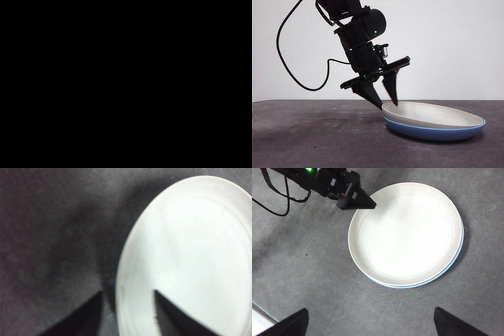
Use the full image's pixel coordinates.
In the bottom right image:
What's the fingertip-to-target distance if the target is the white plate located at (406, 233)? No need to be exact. 28 cm
